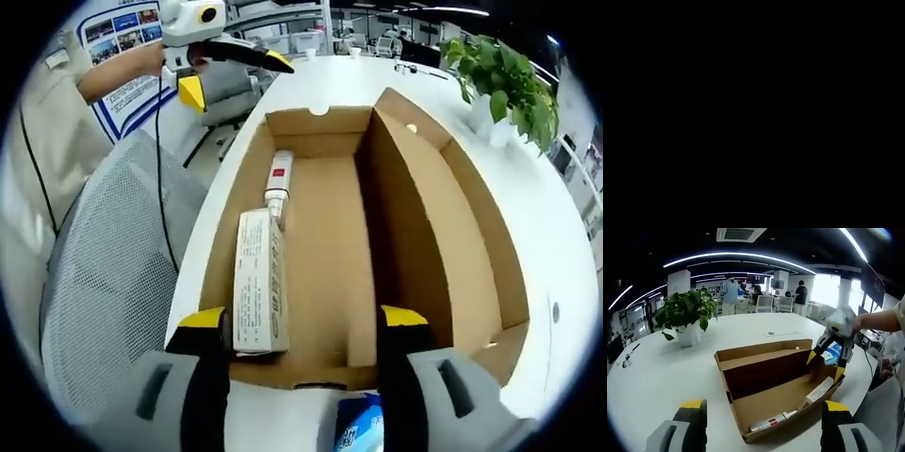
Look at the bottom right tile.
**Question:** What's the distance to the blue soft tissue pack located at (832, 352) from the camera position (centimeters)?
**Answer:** 40.4

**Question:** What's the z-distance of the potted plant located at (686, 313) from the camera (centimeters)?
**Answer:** 39.2

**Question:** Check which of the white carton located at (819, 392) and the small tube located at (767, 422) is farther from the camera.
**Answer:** white carton

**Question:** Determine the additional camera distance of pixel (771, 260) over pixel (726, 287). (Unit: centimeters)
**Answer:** 161.3

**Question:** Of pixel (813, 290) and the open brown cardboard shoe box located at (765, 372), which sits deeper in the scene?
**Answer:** pixel (813, 290)

